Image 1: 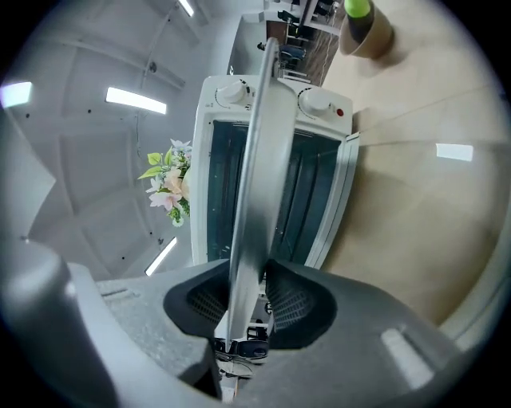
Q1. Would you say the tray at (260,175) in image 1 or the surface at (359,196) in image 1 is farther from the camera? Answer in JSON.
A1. {"answer": "surface at (359,196) in image 1"}

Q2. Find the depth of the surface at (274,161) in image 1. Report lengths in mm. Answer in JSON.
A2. {"answer_mm": 61}

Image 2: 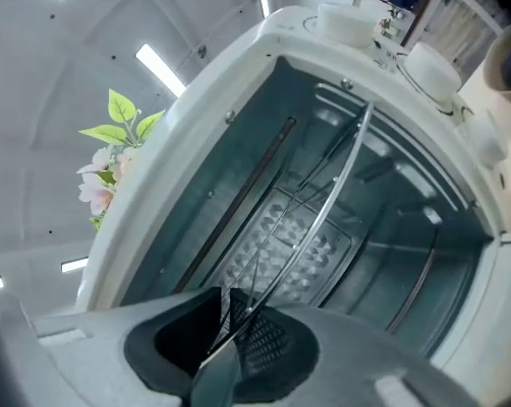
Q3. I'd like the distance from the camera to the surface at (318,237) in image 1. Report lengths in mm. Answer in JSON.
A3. {"answer_mm": 200}

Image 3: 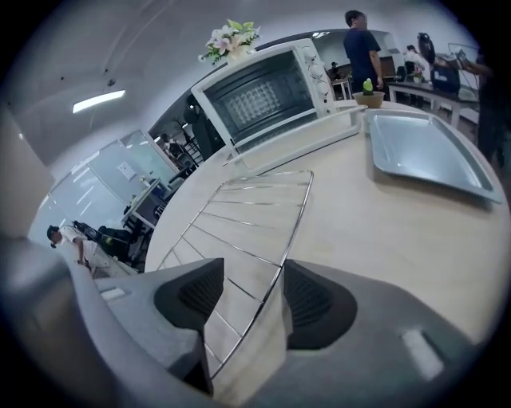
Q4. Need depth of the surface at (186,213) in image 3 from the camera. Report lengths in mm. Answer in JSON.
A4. {"answer_mm": 287}

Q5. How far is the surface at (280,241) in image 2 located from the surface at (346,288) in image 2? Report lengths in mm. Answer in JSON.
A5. {"answer_mm": 142}

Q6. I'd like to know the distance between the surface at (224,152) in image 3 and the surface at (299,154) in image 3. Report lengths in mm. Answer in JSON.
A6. {"answer_mm": 434}

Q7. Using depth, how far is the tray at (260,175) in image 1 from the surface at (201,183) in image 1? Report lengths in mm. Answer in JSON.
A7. {"answer_mm": 162}

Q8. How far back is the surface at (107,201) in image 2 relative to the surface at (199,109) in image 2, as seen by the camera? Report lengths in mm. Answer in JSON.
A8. {"answer_mm": 70}

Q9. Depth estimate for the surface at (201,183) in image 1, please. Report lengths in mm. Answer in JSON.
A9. {"answer_mm": 194}

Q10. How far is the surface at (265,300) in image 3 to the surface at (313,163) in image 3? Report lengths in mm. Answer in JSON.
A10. {"answer_mm": 204}

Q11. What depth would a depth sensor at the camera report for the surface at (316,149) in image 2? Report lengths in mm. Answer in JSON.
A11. {"answer_mm": 149}

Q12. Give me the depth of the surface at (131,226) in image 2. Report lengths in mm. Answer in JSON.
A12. {"answer_mm": 59}

